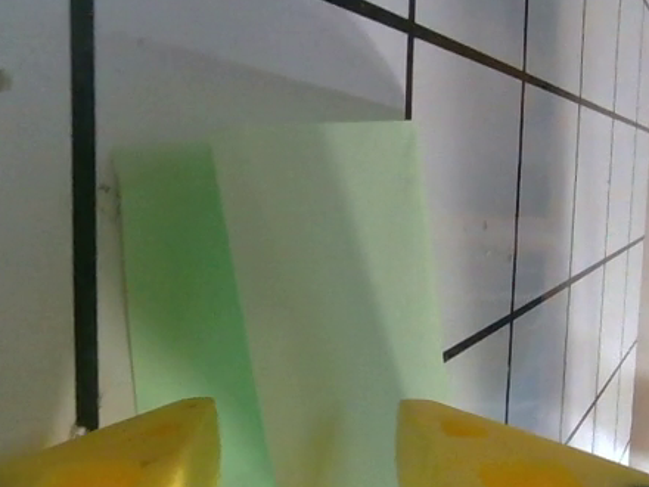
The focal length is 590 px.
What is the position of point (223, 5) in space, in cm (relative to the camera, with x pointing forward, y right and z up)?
(10.1, -1.8, 4.2)

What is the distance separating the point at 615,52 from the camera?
393mm

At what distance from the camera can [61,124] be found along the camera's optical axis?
7.8 cm

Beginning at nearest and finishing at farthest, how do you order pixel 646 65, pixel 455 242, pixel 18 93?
pixel 18 93 → pixel 455 242 → pixel 646 65

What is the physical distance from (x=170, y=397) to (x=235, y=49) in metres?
0.06

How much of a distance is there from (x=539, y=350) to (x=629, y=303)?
0.28 meters

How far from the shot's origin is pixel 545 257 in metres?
0.29

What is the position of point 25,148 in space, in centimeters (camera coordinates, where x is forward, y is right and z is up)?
(7.5, -4.0, 1.3)

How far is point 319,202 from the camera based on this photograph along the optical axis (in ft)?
0.41

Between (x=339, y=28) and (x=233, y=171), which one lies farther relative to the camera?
(x=339, y=28)

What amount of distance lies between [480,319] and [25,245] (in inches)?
6.96

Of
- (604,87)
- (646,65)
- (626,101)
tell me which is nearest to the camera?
(604,87)

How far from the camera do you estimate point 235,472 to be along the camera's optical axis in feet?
0.38

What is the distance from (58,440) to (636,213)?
54.1 centimetres

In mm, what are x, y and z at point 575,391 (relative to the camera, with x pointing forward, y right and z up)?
(371, 155, -91)

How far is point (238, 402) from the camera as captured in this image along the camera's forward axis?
11.4cm

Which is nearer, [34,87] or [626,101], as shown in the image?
[34,87]

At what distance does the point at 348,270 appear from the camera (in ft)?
0.45

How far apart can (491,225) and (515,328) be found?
59 mm

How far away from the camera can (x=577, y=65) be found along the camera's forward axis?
311 mm

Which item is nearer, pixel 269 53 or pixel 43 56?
pixel 43 56

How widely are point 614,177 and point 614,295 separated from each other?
3.74 inches

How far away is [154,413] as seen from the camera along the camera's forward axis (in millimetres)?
85
